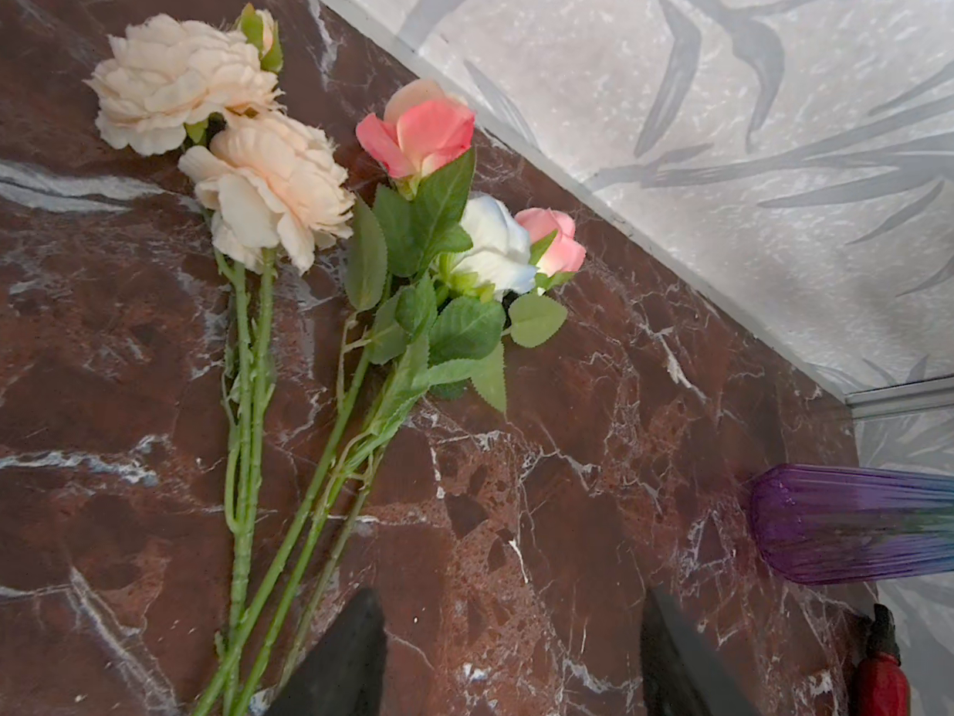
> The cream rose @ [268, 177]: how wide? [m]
Somewhere near 0.062 metres.
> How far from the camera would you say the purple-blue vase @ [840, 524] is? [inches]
18.1 inches, roughly.
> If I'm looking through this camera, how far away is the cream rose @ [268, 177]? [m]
Depth: 0.240 metres.
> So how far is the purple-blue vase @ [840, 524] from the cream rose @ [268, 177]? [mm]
514 millimetres
